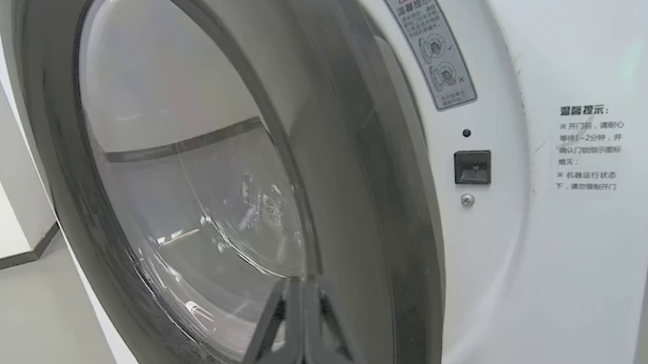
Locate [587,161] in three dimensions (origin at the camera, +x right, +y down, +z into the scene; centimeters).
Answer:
(14.3, -1.0, 27.1)

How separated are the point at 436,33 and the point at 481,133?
0.067 meters

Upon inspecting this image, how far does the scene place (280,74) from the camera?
201 mm

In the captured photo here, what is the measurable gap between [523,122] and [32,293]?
1.628m

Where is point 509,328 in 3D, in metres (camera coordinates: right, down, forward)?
(0.127, 0.101, 0.324)

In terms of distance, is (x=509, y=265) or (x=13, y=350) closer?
(x=509, y=265)

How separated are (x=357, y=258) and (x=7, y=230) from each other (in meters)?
2.024

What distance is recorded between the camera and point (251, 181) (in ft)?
1.473

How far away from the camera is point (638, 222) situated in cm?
26.8

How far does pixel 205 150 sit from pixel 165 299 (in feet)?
0.569

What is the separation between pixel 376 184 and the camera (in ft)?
0.604

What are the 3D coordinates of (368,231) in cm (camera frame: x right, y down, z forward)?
(1.7, 2.0, 19.1)

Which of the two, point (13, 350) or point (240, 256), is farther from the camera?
point (13, 350)

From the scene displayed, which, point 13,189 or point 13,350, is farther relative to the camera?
point 13,189

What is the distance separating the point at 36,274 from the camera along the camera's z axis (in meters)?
1.608

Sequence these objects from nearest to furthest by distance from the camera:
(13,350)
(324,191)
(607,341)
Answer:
1. (324,191)
2. (607,341)
3. (13,350)

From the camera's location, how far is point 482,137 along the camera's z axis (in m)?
0.314

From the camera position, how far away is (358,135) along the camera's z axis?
0.598 feet

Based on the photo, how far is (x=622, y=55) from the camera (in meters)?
0.251

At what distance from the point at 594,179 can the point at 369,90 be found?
0.537 feet

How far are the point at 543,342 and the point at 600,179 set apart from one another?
0.386 ft

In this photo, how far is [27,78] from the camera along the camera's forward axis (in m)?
0.434

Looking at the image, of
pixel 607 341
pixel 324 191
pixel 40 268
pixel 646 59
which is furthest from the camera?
pixel 40 268
